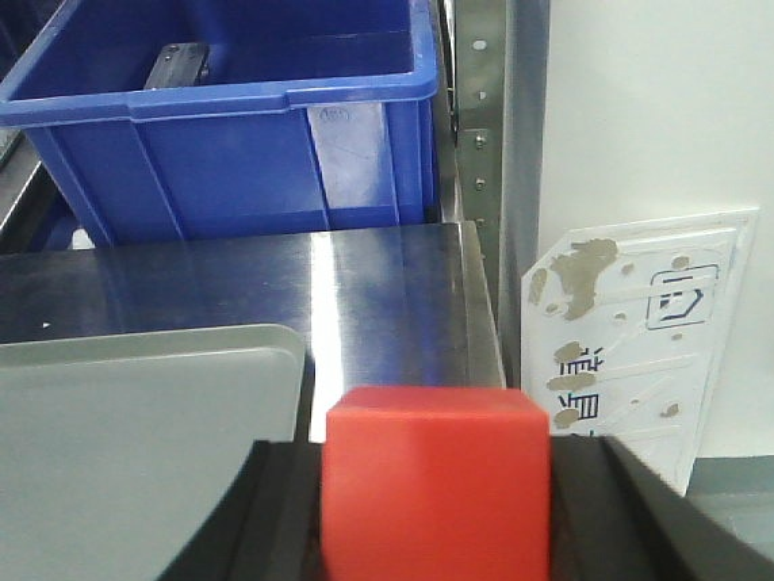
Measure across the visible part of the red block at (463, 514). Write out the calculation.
True size ≈ 3.3 cm
Opposite edges: (320, 513), (549, 515)
Size in pixels = sqrt((549 - 320)^2 + (515 - 513)^2) = 229 px
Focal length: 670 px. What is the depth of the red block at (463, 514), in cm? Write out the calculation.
Distance from the camera = focal length * true size / size in pixels = 670 * 3.3 / 229 = 9.7 cm
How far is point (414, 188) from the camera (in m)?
0.600
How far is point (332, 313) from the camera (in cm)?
52.0
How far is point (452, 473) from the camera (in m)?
0.094
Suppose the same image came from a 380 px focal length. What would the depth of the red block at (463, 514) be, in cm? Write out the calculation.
Distance from the camera = focal length * true size / size in pixels = 380 * 3.3 / 229 = 5.5 cm
